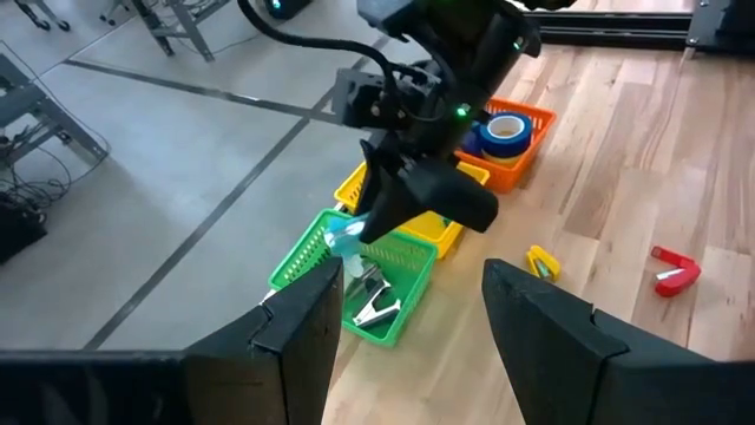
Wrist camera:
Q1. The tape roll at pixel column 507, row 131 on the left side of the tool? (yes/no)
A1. no

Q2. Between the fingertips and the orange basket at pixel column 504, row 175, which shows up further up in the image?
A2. the orange basket at pixel column 504, row 175

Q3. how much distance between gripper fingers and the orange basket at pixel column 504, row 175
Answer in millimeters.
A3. around 372mm

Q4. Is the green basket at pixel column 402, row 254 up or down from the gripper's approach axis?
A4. down

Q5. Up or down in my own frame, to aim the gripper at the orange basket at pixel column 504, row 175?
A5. down

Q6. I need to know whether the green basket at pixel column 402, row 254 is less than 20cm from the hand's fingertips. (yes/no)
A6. no

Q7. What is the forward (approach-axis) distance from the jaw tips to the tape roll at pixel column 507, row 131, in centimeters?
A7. around 39.3cm

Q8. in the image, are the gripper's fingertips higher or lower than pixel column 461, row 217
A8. lower

